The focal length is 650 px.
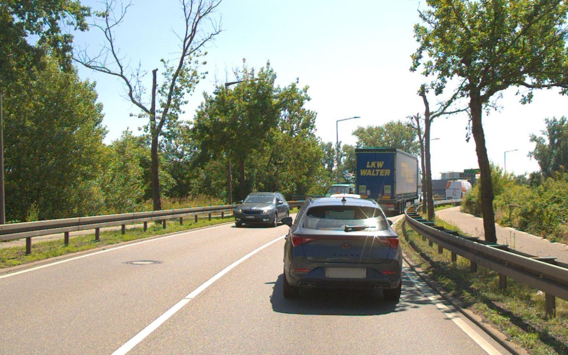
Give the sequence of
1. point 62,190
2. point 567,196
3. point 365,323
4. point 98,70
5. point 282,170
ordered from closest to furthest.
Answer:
1. point 365,323
2. point 567,196
3. point 98,70
4. point 62,190
5. point 282,170

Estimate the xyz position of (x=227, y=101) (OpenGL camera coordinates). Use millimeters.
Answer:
(-3119, 4014, -36502)

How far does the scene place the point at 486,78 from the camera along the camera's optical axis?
43.0 ft

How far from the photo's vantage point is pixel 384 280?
28.1 ft

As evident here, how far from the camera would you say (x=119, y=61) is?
24.4 meters

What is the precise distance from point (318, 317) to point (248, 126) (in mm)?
30579

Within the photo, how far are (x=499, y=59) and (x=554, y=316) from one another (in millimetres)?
6177

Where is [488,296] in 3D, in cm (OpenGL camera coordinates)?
(276, -153, -874)

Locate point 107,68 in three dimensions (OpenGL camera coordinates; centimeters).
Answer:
(-646, 381, -2411)

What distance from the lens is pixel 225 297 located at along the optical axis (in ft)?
31.0

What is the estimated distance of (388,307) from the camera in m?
8.86

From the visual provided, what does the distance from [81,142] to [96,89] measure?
260cm

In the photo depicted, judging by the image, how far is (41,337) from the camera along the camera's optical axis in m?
6.82

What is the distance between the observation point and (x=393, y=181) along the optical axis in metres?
39.6

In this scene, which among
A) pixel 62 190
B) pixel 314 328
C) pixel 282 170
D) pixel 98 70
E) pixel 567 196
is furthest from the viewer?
pixel 282 170

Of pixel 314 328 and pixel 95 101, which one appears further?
pixel 95 101

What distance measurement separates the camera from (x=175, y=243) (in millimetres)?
18724

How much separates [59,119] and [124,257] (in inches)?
557

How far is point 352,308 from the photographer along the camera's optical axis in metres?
8.71

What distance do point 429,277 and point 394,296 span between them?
254 cm

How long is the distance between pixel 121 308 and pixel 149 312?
0.46 meters

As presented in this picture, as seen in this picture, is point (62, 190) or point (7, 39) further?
point (62, 190)

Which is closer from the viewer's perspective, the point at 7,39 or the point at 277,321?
the point at 277,321
